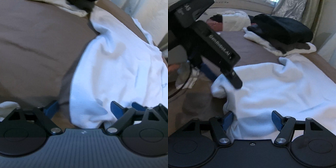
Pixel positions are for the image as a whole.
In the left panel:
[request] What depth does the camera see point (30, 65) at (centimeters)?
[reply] Approximately 12.3 centimeters.
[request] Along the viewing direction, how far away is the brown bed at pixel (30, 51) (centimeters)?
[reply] Approximately 12.8 centimeters.
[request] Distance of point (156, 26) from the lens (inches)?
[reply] Approximately 23.1 inches.
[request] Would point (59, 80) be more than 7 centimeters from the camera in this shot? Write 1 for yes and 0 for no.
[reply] 1
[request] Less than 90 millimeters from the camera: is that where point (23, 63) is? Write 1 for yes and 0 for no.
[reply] 0
